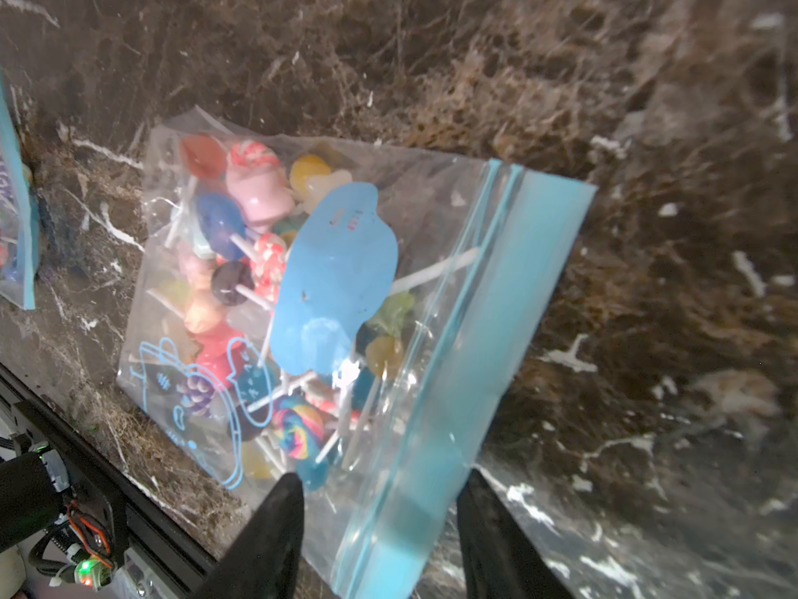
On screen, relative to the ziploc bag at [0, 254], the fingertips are lower.
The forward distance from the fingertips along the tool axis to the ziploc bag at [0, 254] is 0.169 meters.
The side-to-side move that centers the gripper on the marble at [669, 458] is 0.076 meters right.
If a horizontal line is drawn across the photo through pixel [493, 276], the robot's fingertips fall below it.
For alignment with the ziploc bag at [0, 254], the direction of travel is left.
